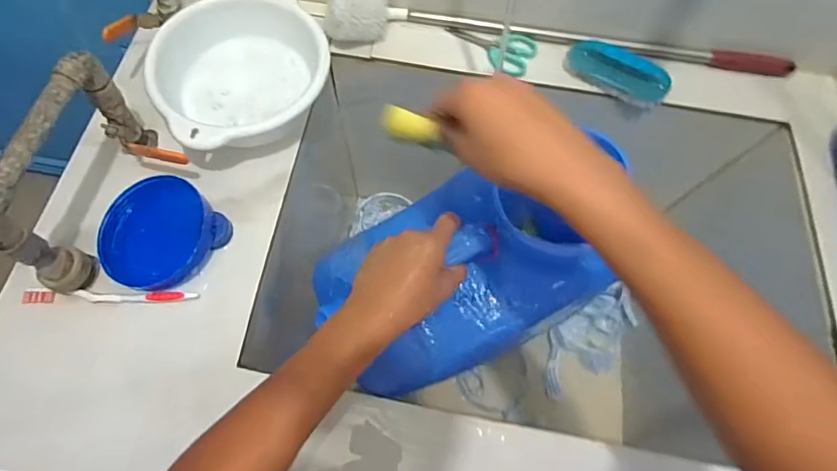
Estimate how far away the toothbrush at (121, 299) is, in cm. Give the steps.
Edges: (21, 297), (199, 296)
True size across the line of sight ≈ 18.5 cm
Size in pixels = √((199 - 21)² + (297 - 296)²) = 178 px
Focal length ≈ 500 px
Distance = focal length · true size / size in pixels = 500 · 18.5 / 178 = 52.0 cm
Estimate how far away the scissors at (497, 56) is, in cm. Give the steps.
Edges: (446, 30), (532, 59)
True size across the line of sight ≈ 12.2 cm
Size in pixels = √((532 - 446)² + (59 - 30)²) = 91 px
Distance = focal length · true size / size in pixels = 500 · 12.2 / 91 = 67.0 cm
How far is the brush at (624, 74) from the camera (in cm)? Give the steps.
Edges: (570, 47), (667, 95)
True size across the line of sight ≈ 13.5 cm
Size in pixels = √((667 - 570)² + (95 - 47)²) = 108 px
Distance = focal length · true size / size in pixels = 500 · 13.5 / 108 = 62.5 cm
